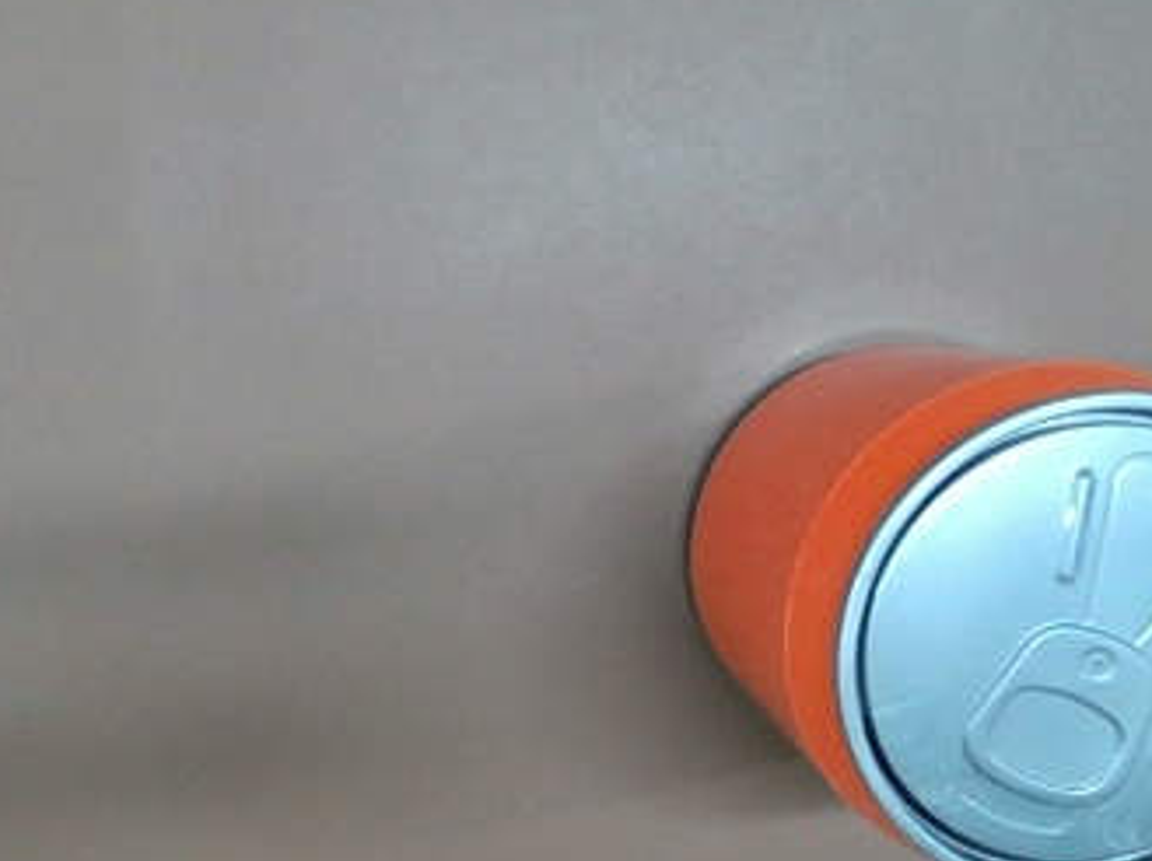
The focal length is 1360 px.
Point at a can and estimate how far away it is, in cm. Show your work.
Pixel: (1038, 600)
Endpoints: (893, 834), (1150, 372)
Span in pixels = √((1150 - 893)² + (834 - 372)²) = 529 px
Actual span ≈ 16.6 cm
Depth = focal length × actual span / span in pixels = 1360 × 16.6 / 529 = 42.7 cm
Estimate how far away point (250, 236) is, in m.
0.602
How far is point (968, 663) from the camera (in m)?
0.428
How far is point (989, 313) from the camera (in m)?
0.601
